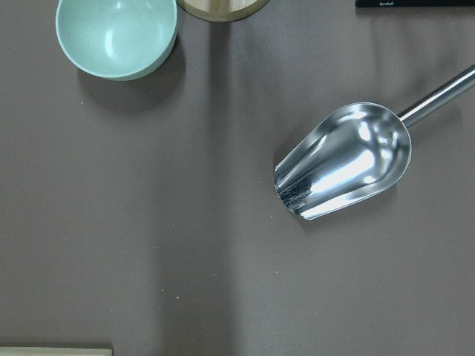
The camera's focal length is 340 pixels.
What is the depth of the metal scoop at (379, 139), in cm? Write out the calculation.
True span ≈ 9.0 cm
Edges: (363, 102), (398, 179)
Span in the image = √((398 - 363)² + (179 - 102)²) = 85 px
Depth = focal length × true span / span in the image = 340 × 9.0 / 85 = 36.0 cm
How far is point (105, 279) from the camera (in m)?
0.405
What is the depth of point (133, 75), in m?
0.372
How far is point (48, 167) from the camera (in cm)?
42.1
